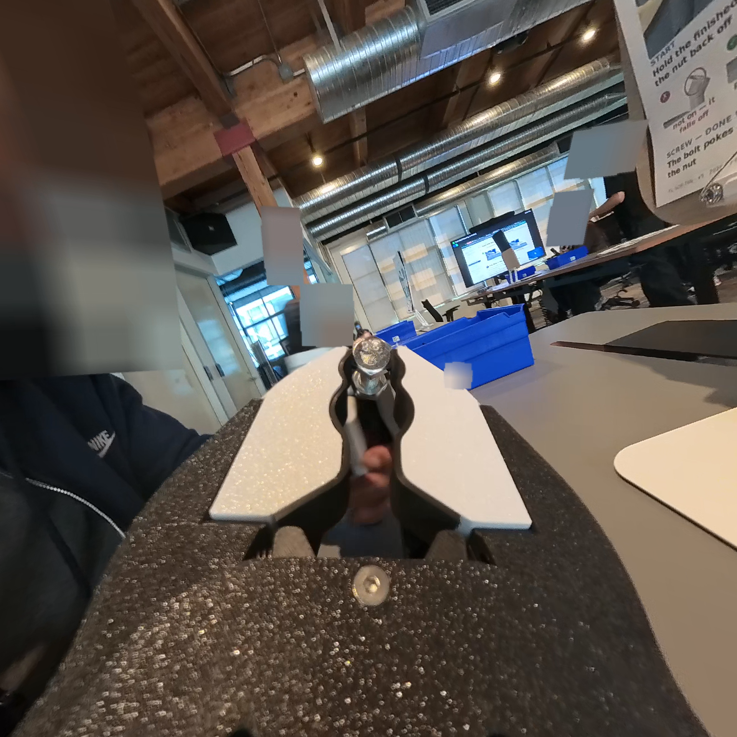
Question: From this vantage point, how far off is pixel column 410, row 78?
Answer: About 2450 mm.

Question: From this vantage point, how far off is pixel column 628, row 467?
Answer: About 215 mm.

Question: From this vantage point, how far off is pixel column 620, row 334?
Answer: About 490 mm.

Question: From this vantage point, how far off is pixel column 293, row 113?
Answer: About 2816 mm.

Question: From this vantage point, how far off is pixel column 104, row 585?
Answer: About 52 mm.

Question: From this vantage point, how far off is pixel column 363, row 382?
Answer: About 144 mm.

